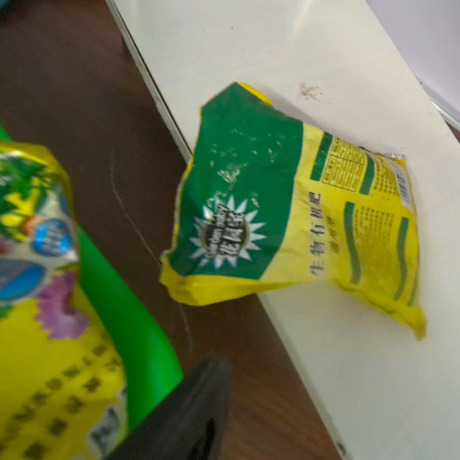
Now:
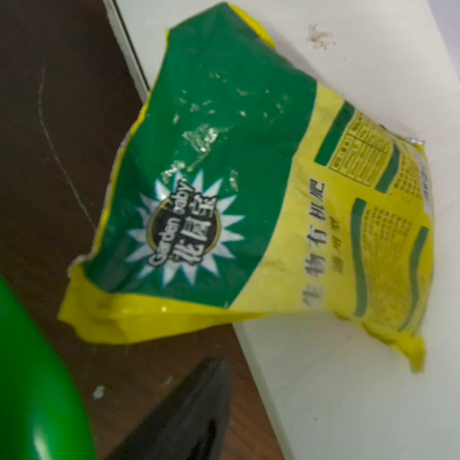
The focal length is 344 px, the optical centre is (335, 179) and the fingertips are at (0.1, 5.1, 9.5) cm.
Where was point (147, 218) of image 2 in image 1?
[200, 231]
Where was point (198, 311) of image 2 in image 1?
[240, 283]
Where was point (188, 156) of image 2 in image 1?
[222, 187]
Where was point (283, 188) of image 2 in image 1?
[290, 200]
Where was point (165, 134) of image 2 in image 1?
[206, 174]
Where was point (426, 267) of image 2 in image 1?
[412, 249]
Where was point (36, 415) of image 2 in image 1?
[149, 352]
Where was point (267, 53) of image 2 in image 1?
[266, 110]
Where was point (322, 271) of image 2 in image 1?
[323, 252]
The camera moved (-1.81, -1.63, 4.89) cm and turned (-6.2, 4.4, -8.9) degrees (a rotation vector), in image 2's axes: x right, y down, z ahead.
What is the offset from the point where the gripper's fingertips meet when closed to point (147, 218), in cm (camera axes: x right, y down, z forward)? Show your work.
In image 1: (200, 231)
Lens distortion: small, but non-square pixels can throw off triangulation
Depth by eye: about 10.5 cm
Right of the camera = (x - centre x) * depth / focal length = (147 - 335) * 10.5 / 344 = -5.7 cm
Down from the camera = (y - centre y) * depth / focal length = (218 - 179) * 10.5 / 344 = 1.2 cm
Offset = (right, down, depth) - fingertips = (-5.7, 1.2, 10.5) - (0.1, 5.1, 9.5) = (-5.8, -3.9, 1.0) cm
Between the fingers? no
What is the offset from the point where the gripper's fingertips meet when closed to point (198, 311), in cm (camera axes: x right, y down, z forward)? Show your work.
In image 1: (240, 283)
Lens distortion: small
Without the rotation = (240, 283) rotated by (6.2, -4.4, 8.9) degrees = (201, 228)
Parallax in y = 228 - 311 = -83 px
Pixels from centre = 228 - 179 = 49 px
Depth = (focal length * move down - pixels from centre * move ahead) / parallax = (344 * (-1.63) - 49 * 4.89) / (-83) = (-560.72 - 239.61) / (-83) = -800.33 / (-83) = 9.6 cm
Right of the camera: about -3.9 cm
Down from the camera: about 3.5 cm
Offset = (right, down, depth) - fingertips = (-3.9, 3.5, 9.6) - (0.1, 5.1, 9.5) = (-4.0, -1.6, 0.1) cm
Between the fingers? maybe
